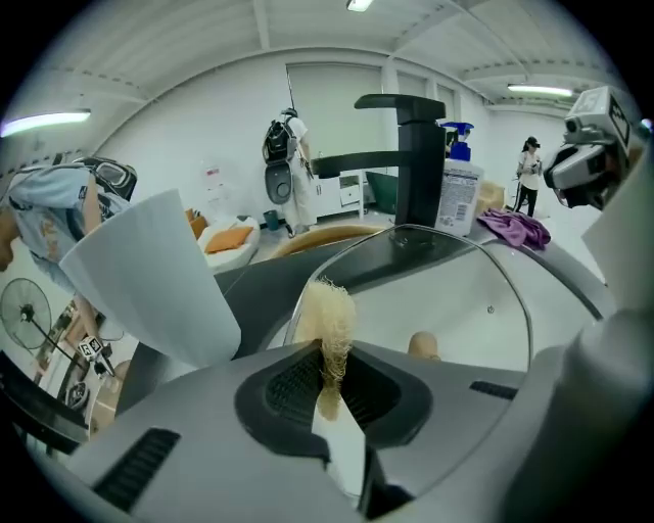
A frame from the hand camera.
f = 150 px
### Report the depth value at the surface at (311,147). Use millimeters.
Somewhere near 2067 millimeters.

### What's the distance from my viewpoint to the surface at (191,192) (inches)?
The surface at (191,192) sits about 74 inches away.

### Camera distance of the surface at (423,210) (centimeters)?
Somewhere near 17 centimeters.

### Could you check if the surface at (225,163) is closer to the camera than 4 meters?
yes

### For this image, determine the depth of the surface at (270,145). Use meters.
The camera is 1.32 meters from the surface at (270,145).

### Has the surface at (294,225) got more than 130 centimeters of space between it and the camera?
yes

